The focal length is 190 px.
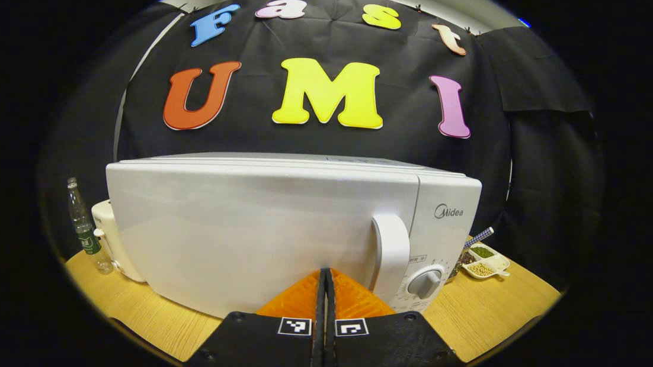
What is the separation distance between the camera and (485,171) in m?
0.556

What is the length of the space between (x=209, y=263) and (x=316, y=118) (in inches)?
20.15

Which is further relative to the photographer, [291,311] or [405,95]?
[405,95]

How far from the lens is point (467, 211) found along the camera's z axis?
4.62 inches

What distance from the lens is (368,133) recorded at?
21.53 inches

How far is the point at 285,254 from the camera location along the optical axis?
0.388 ft

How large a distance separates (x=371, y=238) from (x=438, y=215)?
0.174 feet

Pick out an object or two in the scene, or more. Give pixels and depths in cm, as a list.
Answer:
- boxy white microwave oven (261, 231): 11.3 cm

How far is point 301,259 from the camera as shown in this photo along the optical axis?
12.0 centimetres

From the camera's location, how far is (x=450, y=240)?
12.2 centimetres

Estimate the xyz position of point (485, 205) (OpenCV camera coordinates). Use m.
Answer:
(0.651, 0.098, 0.571)

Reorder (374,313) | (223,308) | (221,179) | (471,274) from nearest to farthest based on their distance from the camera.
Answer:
(374,313)
(221,179)
(223,308)
(471,274)

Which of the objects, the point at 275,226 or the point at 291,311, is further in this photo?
the point at 275,226

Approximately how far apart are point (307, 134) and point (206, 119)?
33.6cm

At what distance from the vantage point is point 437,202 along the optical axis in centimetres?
11.5

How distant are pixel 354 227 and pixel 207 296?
16.2 centimetres

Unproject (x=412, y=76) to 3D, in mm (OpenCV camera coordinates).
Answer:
(300, -431, 513)

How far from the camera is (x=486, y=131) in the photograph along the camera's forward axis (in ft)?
1.769
